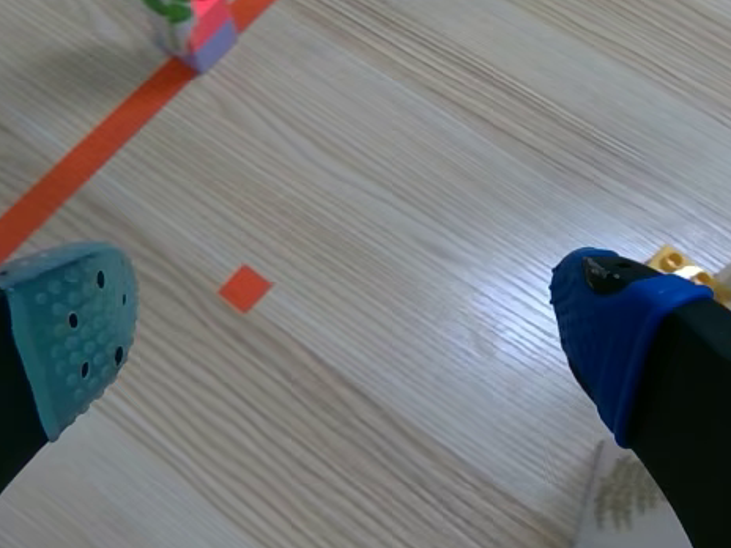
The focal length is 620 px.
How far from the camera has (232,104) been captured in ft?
1.152

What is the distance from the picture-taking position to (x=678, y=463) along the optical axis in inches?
3.51

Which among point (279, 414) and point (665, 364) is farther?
point (279, 414)

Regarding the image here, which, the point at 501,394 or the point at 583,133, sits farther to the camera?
the point at 583,133

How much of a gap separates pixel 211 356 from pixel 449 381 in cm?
11.6

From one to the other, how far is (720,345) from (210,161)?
0.980 feet

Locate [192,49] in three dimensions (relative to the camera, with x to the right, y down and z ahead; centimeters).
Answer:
(-9.4, -12.3, 33.9)

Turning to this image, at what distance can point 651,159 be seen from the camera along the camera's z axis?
343 mm

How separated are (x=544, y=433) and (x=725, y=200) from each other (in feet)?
0.566

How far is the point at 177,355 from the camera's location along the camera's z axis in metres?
0.303

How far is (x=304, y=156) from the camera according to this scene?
341 millimetres

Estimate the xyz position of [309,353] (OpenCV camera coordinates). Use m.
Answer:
(-0.027, 0.039, 0.304)

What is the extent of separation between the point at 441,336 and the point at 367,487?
0.261ft

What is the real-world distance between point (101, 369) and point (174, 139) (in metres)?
0.252

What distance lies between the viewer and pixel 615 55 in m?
0.368

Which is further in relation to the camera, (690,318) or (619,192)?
(619,192)

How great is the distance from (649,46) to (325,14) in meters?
0.204

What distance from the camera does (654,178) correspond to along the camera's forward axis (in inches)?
13.35

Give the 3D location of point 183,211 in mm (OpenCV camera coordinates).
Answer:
(-95, -33, 328)

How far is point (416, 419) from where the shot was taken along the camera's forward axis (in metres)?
0.294

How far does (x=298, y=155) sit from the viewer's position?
1.119 ft

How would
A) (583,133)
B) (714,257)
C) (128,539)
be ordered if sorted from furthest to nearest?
(583,133) > (714,257) > (128,539)

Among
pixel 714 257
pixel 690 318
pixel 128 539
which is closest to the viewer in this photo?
pixel 690 318
